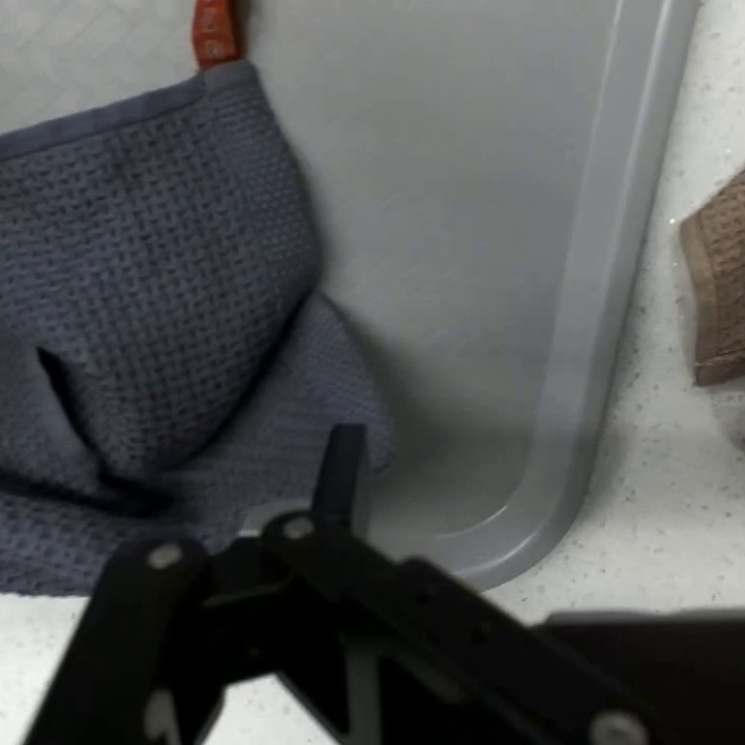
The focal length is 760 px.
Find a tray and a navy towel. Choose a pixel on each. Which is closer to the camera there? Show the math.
Tray: at (475, 208), depth ≈ 26.4 cm
Navy towel: at (133, 228), depth ≈ 23.0 cm
Depths: 23.0 < 26.4
Closer to the camera: navy towel
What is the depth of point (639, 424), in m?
0.303
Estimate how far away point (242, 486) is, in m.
0.258
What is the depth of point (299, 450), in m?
0.254
